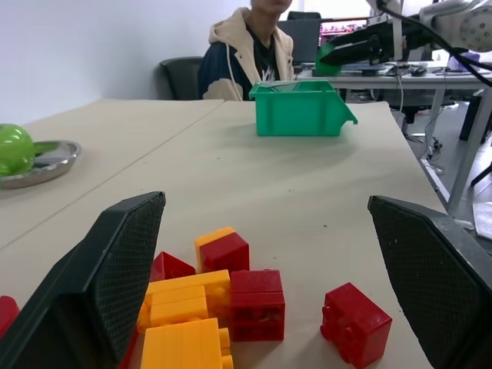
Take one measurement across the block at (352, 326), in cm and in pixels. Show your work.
Physical size ≈ 3.4 cm
Edge pixels: (334, 345), (374, 304)
Apparent size = √((374 - 334)² + (345 - 304)²) = 57 px
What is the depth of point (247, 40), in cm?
103.3
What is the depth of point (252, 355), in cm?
17.6
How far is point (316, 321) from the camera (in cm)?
19.6
